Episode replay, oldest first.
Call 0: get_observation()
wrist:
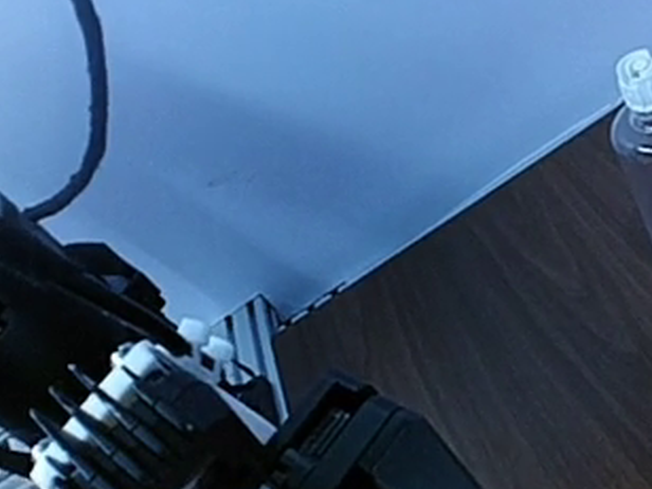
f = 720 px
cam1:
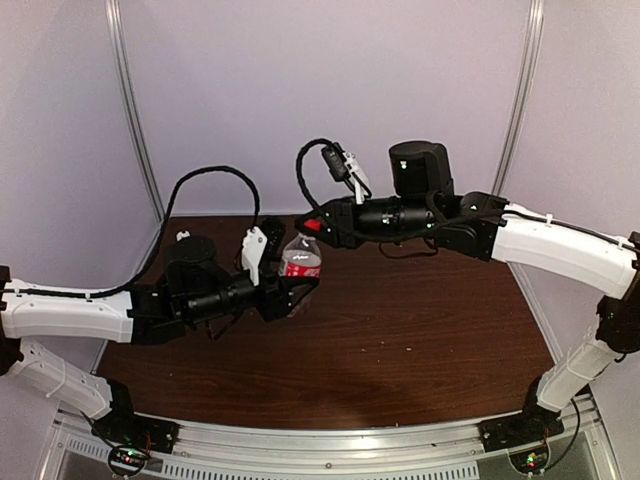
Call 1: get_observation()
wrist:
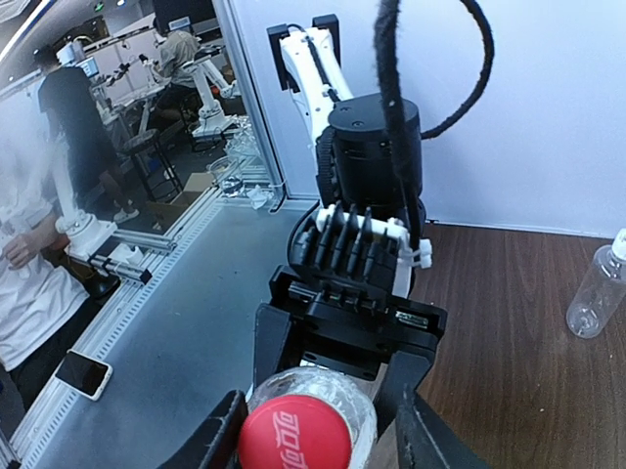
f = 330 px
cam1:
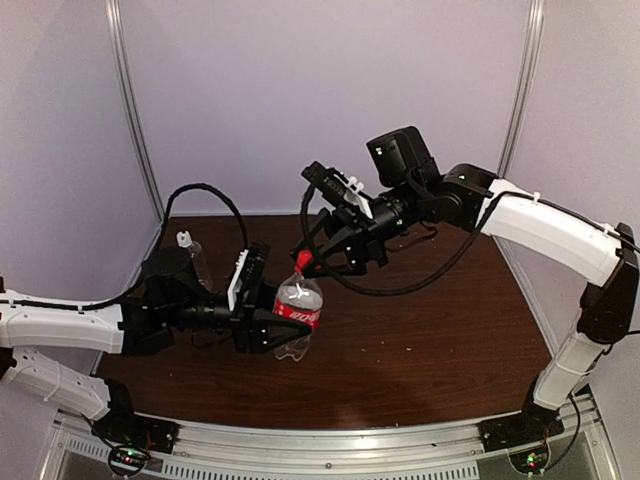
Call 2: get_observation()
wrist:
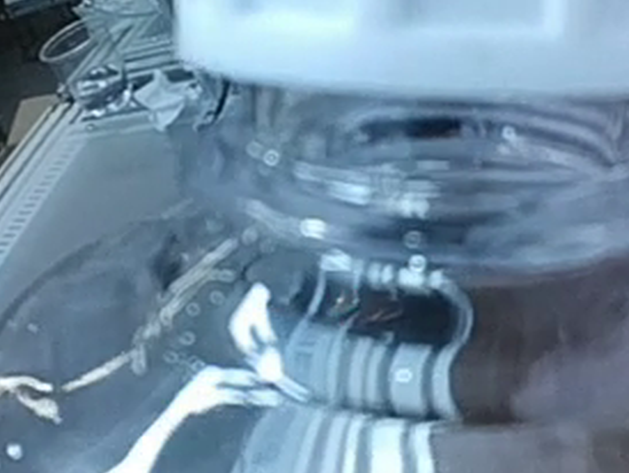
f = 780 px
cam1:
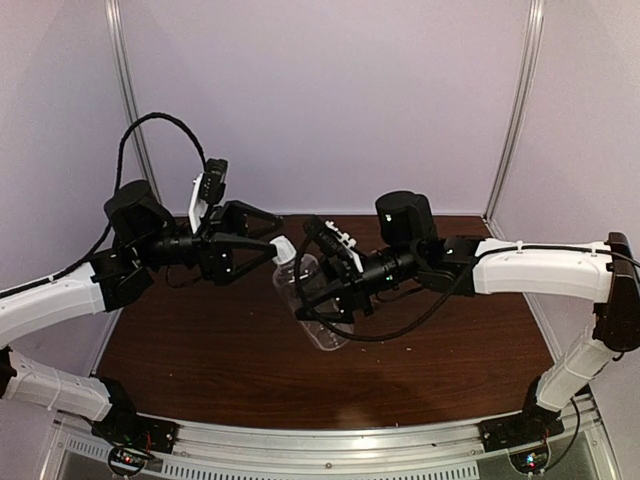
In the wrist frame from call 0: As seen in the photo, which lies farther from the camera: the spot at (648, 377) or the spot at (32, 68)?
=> the spot at (32, 68)
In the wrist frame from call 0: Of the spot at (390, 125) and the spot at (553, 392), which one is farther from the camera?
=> the spot at (390, 125)
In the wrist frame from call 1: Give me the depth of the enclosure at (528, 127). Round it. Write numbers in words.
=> fifty centimetres
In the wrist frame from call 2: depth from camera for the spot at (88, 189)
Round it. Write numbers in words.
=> seventy-five centimetres
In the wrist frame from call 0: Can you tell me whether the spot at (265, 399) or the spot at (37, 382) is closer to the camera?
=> the spot at (37, 382)
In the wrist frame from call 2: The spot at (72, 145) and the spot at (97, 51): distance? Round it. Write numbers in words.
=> seventeen centimetres
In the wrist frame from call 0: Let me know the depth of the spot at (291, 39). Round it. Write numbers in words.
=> sixty-two centimetres
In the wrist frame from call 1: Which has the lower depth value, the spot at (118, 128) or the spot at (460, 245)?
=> the spot at (460, 245)
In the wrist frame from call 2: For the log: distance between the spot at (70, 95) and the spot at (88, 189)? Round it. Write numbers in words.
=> twenty-two centimetres
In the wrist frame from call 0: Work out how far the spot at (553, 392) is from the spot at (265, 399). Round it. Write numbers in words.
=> twenty-seven centimetres
